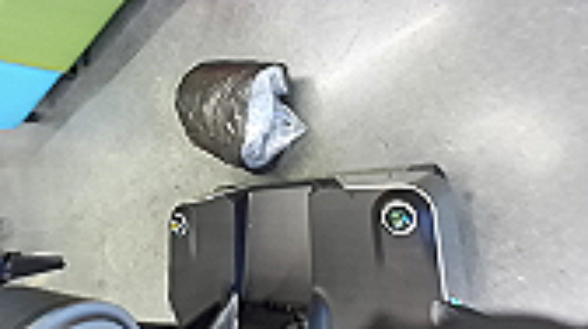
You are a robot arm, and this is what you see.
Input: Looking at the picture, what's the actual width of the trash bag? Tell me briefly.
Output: Close to 33.6 centimeters.
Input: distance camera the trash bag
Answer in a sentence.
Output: It's 81.1 centimeters away.
